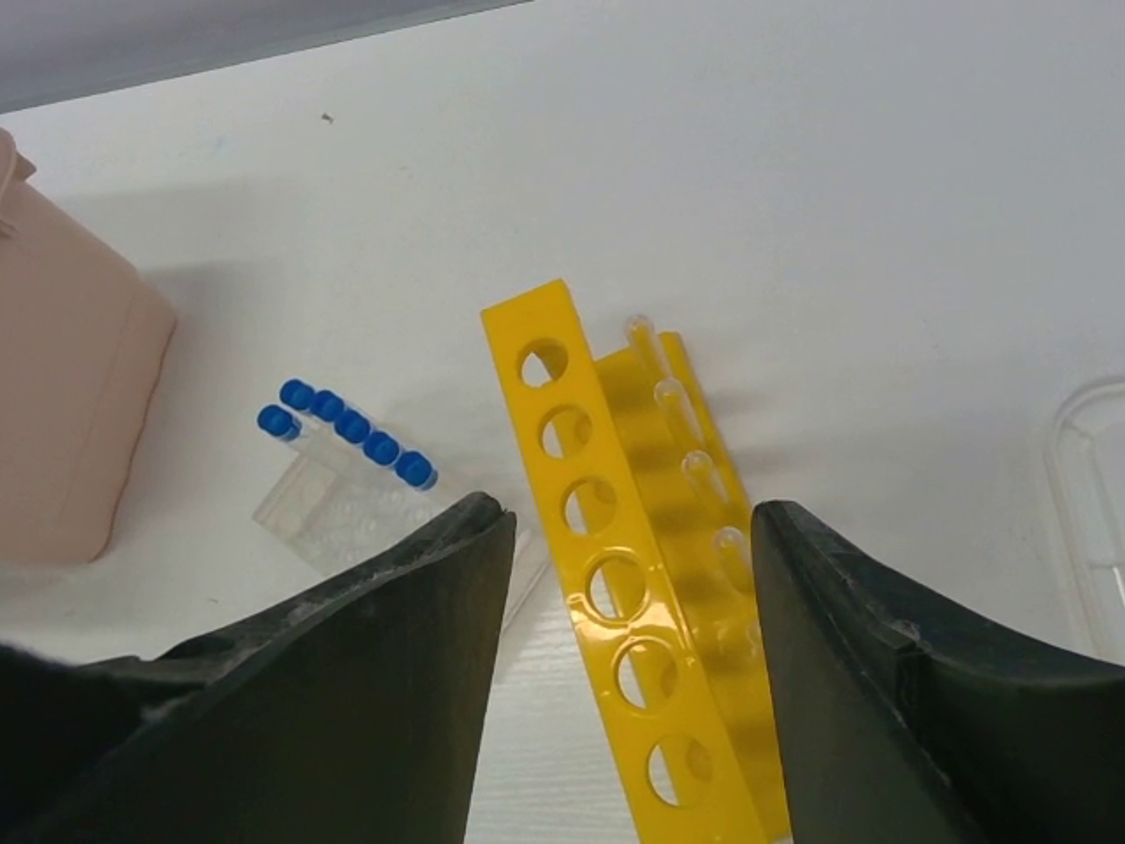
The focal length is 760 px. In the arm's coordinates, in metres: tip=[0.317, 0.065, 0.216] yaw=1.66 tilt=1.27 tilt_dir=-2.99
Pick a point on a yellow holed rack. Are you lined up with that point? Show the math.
Yellow holed rack: pixel (638, 493)
Going straight down, the gripper lands at: (727, 625)
Error right in the picture ≈ -0.024 m
Error up in the picture ≈ 0.041 m
Picture right, in the arm's axes = (cos(yaw), sin(yaw)) = (cos(1.66), sin(1.66)) = (-0.089, 0.996)
Picture up, in the arm's axes = (-sin(yaw), cos(yaw)) = (-0.996, -0.089)
Move = error right × picture right + error up × picture up = -0.024 × (-0.089, 0.996) + 0.041 × (-0.996, -0.089) = (-0.039, -0.028) m
Goal = tip + move = (0.317, 0.065) + (-0.039, -0.028) = (0.278, 0.037) m
Distance to move = √((-0.039)² + (-0.028)²) = 0.048 m
Lined up (within 0.02 m)? 0.048 ≥ 0.02, so no
